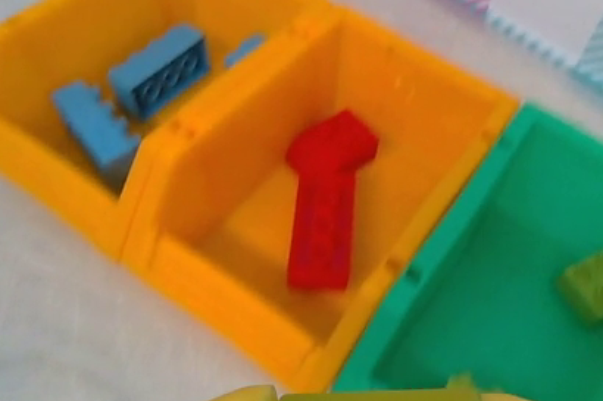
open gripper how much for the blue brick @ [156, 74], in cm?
approximately 3.6 cm
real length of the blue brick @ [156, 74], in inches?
approximately 2.6 in
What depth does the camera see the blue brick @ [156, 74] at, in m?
approximately 0.357 m
